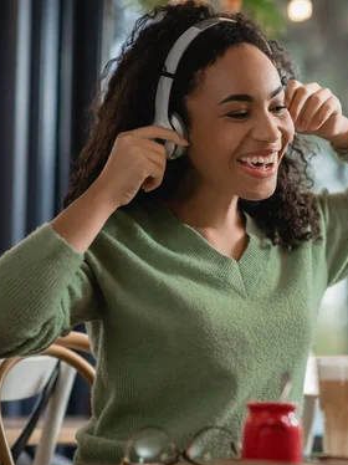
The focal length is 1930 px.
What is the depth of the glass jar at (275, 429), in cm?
220.3
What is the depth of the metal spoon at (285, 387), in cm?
274.6
